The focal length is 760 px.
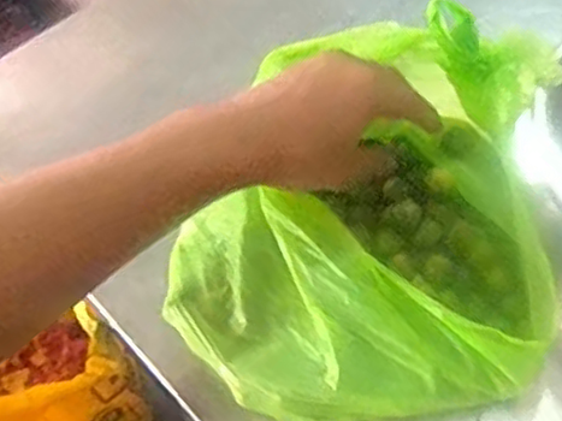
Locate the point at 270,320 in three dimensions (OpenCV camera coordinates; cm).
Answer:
(-0.6, 7.3, 51.0)

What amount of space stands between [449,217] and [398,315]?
0.312 ft

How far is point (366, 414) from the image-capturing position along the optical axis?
0.486 meters

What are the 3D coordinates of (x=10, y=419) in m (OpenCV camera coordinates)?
(-0.322, 0.252, 0.978)

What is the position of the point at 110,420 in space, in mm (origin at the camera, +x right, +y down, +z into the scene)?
(-241, 302, 1146)

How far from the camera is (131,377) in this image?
3.602 ft

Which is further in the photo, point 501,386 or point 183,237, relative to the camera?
point 183,237

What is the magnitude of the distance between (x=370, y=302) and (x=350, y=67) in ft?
0.486

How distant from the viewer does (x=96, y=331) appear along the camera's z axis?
1.072 meters

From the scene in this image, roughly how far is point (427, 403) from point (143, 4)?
50.2 cm

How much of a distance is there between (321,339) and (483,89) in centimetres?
20.6

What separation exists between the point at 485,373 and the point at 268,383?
0.138 m

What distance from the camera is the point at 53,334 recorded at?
123.5 cm

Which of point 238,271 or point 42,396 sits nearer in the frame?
point 238,271

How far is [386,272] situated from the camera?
49.0 cm

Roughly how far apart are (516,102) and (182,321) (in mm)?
273

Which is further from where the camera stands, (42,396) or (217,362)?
(42,396)

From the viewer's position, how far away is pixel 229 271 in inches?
20.64

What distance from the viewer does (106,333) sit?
3.487 feet

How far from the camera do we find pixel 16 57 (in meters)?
0.739

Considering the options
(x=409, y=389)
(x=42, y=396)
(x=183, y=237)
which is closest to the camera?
(x=409, y=389)

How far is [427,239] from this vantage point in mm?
523

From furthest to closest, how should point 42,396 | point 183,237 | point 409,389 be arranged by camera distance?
point 42,396 > point 183,237 > point 409,389
